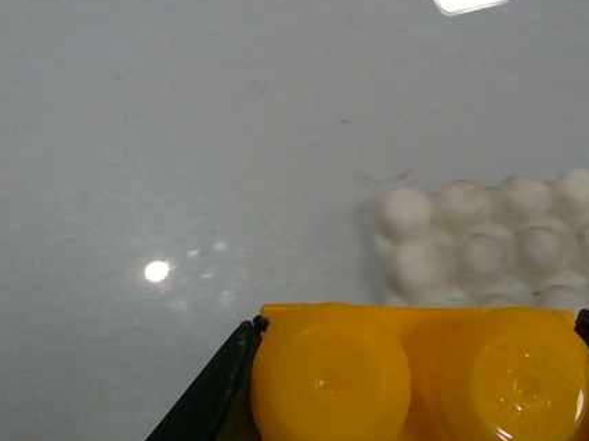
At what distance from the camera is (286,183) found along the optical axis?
319mm

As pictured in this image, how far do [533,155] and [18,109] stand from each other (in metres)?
0.318

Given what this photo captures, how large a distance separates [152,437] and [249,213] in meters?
0.237

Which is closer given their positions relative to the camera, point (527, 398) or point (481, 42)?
point (527, 398)

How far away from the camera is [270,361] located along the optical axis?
0.088 m

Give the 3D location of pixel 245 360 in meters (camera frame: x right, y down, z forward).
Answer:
(-0.008, 0.022, 0.090)

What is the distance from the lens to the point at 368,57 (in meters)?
0.367

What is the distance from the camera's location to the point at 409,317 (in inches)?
3.92

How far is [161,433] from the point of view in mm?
77

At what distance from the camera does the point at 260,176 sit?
1.061 ft

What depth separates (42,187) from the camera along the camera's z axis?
328 mm

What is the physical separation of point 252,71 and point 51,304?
7.23 inches

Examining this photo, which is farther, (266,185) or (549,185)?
(266,185)

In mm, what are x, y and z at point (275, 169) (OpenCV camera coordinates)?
(-10, -30, 325)

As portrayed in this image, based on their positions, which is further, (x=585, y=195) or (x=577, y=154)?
(x=577, y=154)

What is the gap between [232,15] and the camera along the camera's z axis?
39.3cm

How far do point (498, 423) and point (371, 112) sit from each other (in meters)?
0.279
